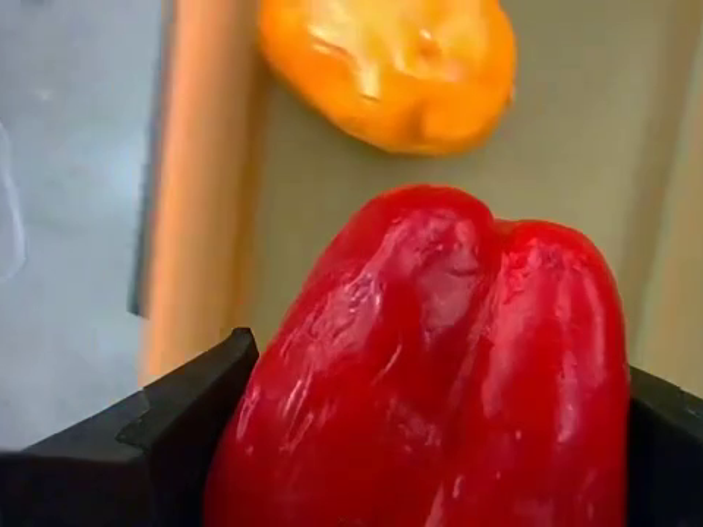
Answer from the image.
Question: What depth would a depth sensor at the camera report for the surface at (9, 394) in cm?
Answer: 120.1cm

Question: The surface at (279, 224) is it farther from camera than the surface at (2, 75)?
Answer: no

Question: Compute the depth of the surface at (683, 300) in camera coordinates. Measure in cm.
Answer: 18.9cm

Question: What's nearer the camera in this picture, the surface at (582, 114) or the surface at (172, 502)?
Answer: the surface at (172, 502)

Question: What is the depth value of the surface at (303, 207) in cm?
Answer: 20.5cm

